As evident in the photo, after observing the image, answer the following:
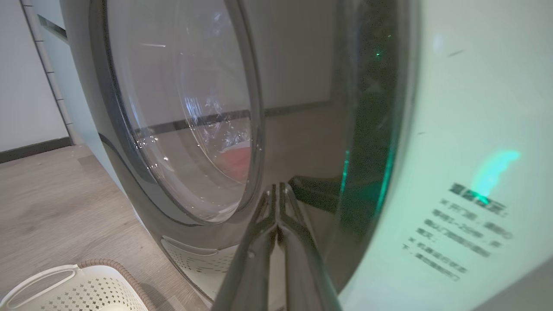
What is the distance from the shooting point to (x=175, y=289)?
0.527m

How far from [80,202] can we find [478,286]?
3.240 ft

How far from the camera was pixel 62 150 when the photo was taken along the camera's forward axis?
2.994 feet

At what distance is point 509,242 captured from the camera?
0.085 m

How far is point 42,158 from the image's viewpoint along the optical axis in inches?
33.31

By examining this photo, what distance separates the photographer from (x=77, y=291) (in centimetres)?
39.9

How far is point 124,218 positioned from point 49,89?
66.6 cm

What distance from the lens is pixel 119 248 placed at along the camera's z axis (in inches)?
23.17

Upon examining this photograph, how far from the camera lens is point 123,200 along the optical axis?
740 mm

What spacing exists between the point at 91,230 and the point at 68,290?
292 millimetres

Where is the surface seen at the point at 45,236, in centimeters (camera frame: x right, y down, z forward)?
(-67.7, 23.8, 57.7)

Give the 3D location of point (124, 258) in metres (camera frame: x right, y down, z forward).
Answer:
(-0.419, 0.286, 0.566)

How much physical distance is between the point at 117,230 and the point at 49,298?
286 millimetres

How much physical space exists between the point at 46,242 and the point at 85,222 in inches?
4.04

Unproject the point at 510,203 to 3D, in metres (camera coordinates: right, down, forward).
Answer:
(0.075, 0.015, 0.063)

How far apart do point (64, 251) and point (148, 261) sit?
0.781 feet

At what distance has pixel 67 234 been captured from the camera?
0.597 meters

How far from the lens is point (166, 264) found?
57.3 centimetres
